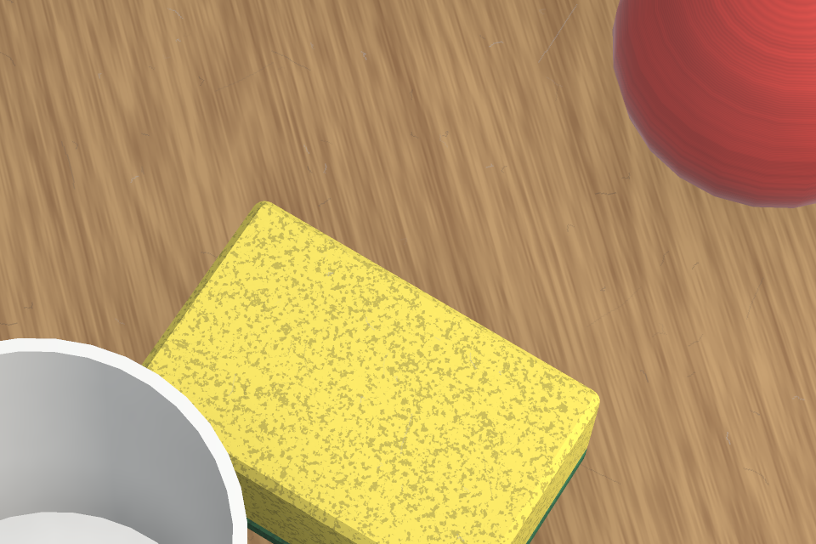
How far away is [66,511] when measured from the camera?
0.802 m

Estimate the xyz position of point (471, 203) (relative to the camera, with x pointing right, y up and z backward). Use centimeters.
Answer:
(1.6, 1.7, -84.6)

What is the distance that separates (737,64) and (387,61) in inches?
4.27

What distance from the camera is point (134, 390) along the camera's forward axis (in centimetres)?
71.8

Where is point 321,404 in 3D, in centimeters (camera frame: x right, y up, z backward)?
(-2.0, -3.1, -78.3)

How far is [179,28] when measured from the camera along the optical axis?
862 mm

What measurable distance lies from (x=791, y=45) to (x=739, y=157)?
0.031m

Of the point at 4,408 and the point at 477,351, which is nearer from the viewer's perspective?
the point at 4,408

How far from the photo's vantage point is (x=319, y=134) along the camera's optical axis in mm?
852

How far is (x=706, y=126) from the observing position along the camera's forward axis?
2.624 feet

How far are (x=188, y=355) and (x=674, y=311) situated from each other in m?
0.128

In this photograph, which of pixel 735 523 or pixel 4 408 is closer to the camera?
pixel 4 408

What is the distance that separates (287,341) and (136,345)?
5.3 centimetres

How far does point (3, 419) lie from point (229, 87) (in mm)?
144

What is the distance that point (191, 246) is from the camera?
0.838m

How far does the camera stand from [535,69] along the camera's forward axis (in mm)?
863

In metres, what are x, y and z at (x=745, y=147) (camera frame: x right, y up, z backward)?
(0.080, 0.029, -0.799)

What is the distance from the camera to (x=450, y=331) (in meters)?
0.792

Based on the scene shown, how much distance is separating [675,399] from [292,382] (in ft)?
0.334

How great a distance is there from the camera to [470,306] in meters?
0.835

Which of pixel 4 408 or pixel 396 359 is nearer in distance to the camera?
pixel 4 408
